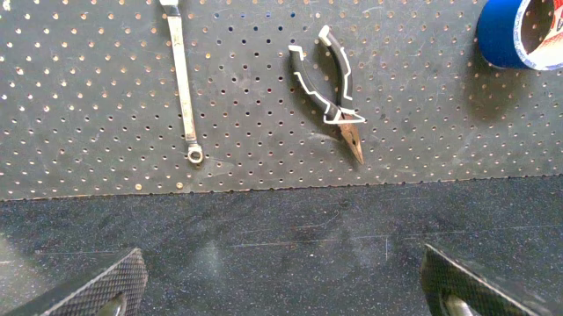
Input: With respect to the gripper, is the wrench at column 179, row 79 located on the left or on the right?
Output: left
Input: How far ahead of the fingertips is the wrench at column 179, row 79, measured along the gripper's pointing direction? Use centimetres. Just the number.
Output: 23.7
